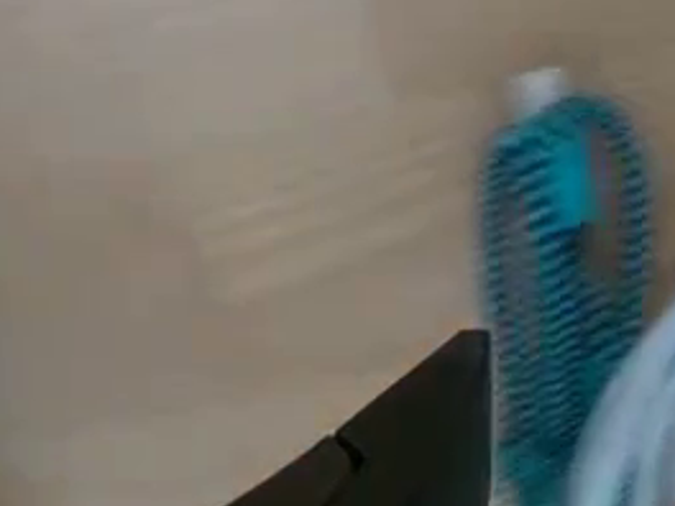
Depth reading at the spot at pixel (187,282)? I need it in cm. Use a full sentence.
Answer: Seen from the camera, the spot at pixel (187,282) lies at a depth of 15.2 centimetres.
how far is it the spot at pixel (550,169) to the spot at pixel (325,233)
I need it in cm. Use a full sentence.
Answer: The actual distance between the spot at pixel (550,169) and the spot at pixel (325,233) is close to 4.0 centimetres.
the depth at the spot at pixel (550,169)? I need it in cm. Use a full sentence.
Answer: The distance between the lens and the spot at pixel (550,169) is 12.1 centimetres.
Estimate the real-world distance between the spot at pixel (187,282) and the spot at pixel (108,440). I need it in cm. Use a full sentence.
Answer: As the crow flies, the spot at pixel (187,282) to the spot at pixel (108,440) is 4.1 centimetres.
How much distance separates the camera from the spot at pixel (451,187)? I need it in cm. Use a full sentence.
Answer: The z-distance from the camera to the spot at pixel (451,187) is 13.1 centimetres.
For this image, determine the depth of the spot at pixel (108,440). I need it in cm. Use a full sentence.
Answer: The range from the camera to the spot at pixel (108,440) is 17.2 centimetres.
